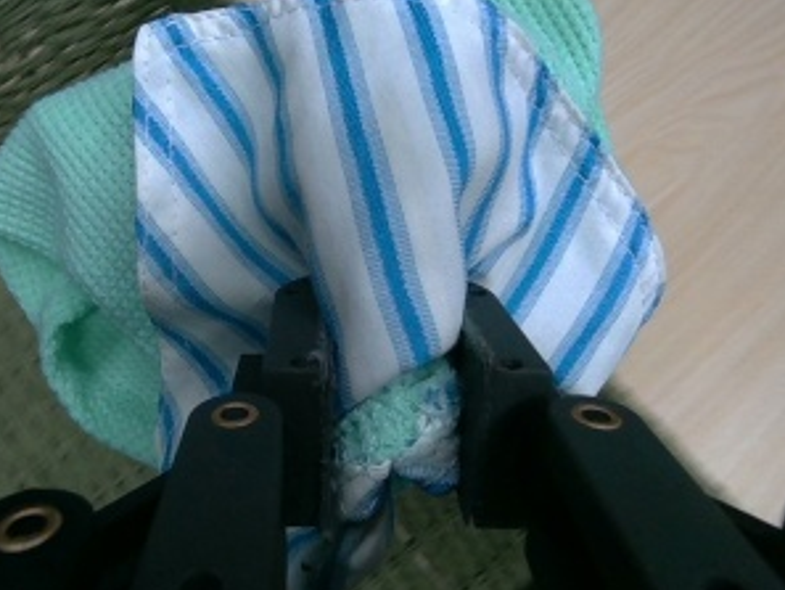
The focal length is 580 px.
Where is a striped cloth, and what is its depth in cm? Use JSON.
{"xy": [371, 154], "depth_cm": 8.6}
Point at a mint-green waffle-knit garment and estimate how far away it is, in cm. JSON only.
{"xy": [43, 210], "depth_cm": 12.8}
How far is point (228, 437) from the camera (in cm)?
6.7
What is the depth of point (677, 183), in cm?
34.6
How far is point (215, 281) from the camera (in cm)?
10.8
